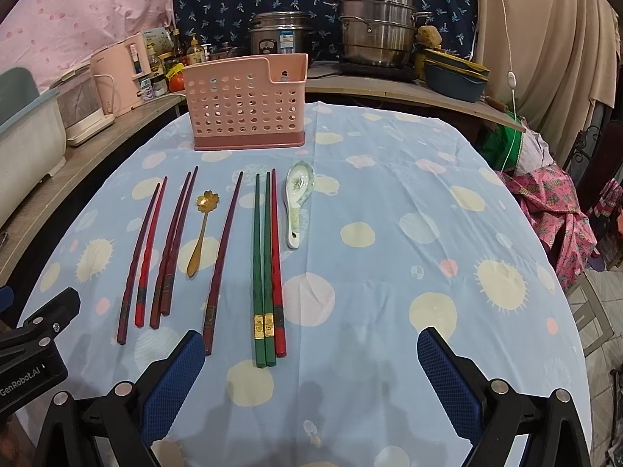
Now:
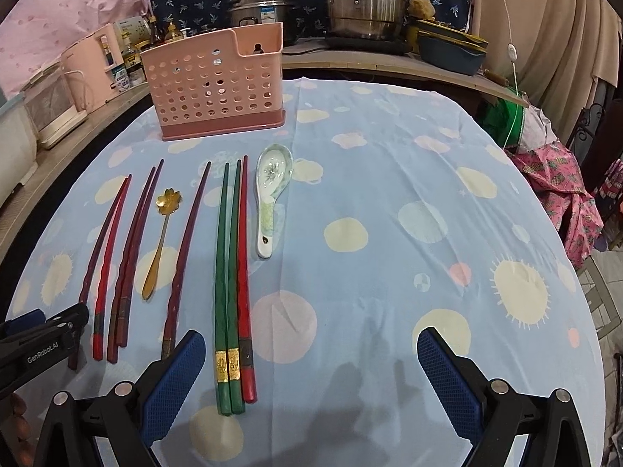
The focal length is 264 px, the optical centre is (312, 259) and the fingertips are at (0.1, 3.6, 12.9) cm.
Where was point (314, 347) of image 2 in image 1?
[333, 315]
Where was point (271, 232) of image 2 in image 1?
[298, 230]
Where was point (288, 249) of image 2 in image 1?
[312, 243]
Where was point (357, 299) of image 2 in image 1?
[367, 281]
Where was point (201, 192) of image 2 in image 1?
[236, 195]
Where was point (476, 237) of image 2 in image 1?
[464, 242]
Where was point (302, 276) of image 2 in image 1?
[323, 263]
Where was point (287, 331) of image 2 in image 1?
[311, 302]
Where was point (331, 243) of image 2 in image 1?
[346, 240]
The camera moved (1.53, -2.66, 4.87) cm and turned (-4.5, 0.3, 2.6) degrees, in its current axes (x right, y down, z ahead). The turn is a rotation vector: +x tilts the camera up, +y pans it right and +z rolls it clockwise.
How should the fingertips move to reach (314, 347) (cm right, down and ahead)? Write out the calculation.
Same point in image 1: (333, 315)
Lens distortion: small
Without the rotation = (333, 315) rotated by (4.5, -0.3, -2.6) degrees = (333, 293)
Shift in y = 293 − 347 = -54 px
Pixels from centre = 293 − 259 = 34 px
Depth = (focal length × move down − pixels from centre × move ahead) / shift = (264 × (-2.66) − 34 × 4.87) / (-54) = (-702.24 − 165.58) / (-54) = -867.82 / (-54) = 16.1 cm
Right of the camera ≈ 0.1 cm
Down from the camera ≈ 5.6 cm
Offset = (right, down, depth) − fingertips = (0.1, 5.6, 16.1) − (0.1, 3.6, 12.9) = (0.0, 2.0, 3.2) cm
Would closing now pinch that exact spot? no
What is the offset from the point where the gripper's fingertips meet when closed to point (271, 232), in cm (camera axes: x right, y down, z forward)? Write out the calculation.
Same point in image 1: (298, 230)
Lens distortion: small
Without the rotation = (298, 230) rotated by (4.5, -0.3, -2.6) degrees = (295, 209)
Shift in x = 295 − 271 = 24 px
Pixels from centre = 295 − 312 = -17 px
Depth = (focal length × move right − pixels from centre × move ahead) / shift = (264 × 1.53 − (-17) × 4.87) / 24 = (403.92 − (-82.79)) / 24 = 486.71 / 24 = 20.3 cm
Right of the camera = (x − centre x) × depth / focal length = (271 − 312) × 20.3 / 264 = -3.2 cm
Down from the camera = (y − centre y) × depth / focal length = (232 − 259) × 20.3 / 264 = -2.1 cm
Offset = (right, down, depth) − fingertips = (-3.2, -2.1, 20.3) − (0.1, 3.6, 12.9) = (-3.3, -5.7, 7.4) cm
Would closing now pinch that exact spot? no
